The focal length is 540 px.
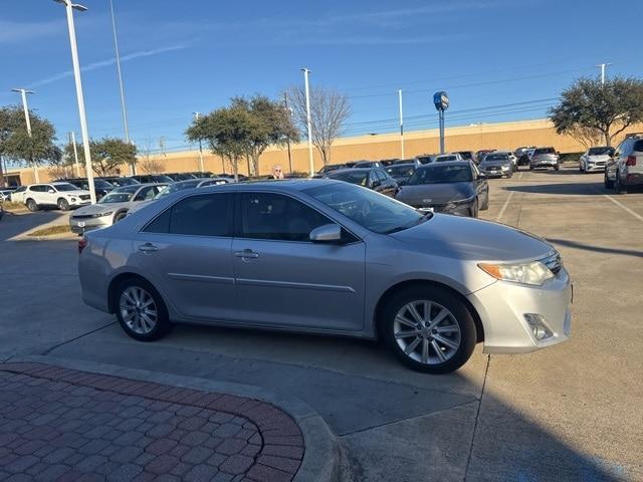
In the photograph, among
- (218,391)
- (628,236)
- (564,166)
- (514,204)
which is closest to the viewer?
(218,391)

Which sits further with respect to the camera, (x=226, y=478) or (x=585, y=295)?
(x=585, y=295)

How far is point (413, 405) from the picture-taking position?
381cm

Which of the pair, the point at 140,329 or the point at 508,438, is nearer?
the point at 508,438

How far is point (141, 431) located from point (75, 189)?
102 feet

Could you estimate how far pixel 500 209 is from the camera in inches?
623

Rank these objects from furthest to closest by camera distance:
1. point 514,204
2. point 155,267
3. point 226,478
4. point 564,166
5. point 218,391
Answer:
1. point 564,166
2. point 514,204
3. point 155,267
4. point 218,391
5. point 226,478

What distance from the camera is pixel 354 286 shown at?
14.4ft

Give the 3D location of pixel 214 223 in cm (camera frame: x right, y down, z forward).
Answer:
(-103, -17, 518)

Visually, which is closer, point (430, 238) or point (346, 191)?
point (430, 238)

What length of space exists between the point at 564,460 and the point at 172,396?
2.64 metres

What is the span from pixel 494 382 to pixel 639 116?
148 feet

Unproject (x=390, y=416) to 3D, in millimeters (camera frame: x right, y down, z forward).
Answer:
(469, 1195, 3678)

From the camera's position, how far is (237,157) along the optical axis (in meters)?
41.8

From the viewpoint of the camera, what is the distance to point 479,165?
1420 inches

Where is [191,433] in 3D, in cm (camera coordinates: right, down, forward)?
(-82, 121, 340)

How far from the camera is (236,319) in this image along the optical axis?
16.4ft

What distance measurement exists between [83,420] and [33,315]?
12.6 ft

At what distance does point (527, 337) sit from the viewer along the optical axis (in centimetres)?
398

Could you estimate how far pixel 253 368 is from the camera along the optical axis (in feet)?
15.4

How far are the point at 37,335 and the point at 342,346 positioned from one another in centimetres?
355

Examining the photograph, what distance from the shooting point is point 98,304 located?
5.80 metres

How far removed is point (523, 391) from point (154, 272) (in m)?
3.51
